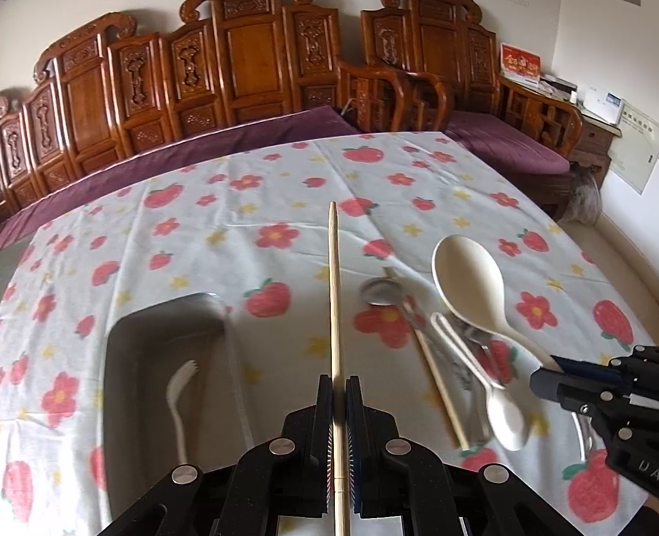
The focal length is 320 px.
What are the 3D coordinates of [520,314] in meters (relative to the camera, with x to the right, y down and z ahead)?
(0.214, 0.046, 0.303)

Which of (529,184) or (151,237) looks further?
(529,184)

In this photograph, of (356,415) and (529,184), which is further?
(529,184)

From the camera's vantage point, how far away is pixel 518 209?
45.8 cm

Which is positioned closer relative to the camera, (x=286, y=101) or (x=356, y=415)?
(x=356, y=415)

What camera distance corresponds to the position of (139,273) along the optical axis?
0.367 metres

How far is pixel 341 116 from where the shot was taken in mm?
1108

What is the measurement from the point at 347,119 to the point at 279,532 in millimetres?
1195

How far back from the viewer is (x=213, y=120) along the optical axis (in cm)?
109.2

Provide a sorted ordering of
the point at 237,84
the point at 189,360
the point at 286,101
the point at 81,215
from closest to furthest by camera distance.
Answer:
the point at 189,360, the point at 81,215, the point at 237,84, the point at 286,101

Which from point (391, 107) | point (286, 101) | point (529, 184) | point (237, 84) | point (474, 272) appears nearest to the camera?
point (474, 272)

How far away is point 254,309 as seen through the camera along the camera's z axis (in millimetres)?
319

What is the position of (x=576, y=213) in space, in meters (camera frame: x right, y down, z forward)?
(1.322, -0.347, 1.297)

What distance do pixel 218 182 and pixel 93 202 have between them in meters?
0.324

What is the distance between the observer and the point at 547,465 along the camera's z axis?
7.20 inches

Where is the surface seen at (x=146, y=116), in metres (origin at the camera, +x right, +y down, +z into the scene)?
(-0.720, -0.624, 0.992)

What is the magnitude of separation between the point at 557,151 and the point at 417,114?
2.250ft

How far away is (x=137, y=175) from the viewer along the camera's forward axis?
870mm

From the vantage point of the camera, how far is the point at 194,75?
978 mm

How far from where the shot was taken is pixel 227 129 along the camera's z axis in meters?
1.066

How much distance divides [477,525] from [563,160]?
1.288 metres

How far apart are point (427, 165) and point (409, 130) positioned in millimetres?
282

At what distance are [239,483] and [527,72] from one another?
1.924 meters
